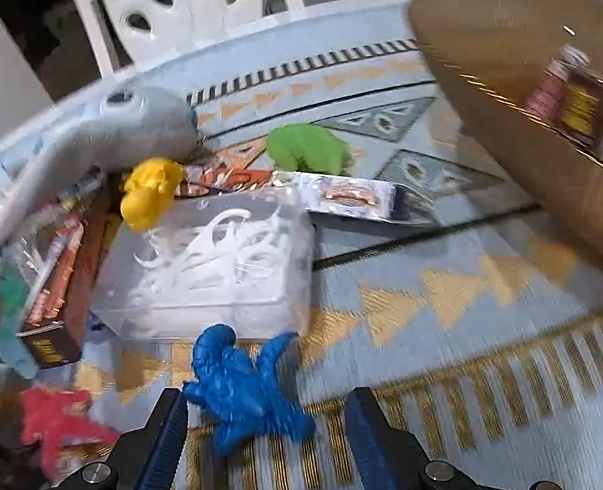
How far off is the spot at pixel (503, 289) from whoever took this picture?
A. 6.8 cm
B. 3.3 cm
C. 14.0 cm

C.

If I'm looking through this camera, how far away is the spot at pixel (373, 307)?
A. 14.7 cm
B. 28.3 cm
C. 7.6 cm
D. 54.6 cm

A.

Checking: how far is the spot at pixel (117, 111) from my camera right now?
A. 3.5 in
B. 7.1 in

B.

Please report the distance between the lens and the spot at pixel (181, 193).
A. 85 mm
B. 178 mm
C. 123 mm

B.

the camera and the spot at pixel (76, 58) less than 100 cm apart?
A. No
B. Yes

A.

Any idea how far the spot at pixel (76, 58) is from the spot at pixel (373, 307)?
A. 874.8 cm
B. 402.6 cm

B.

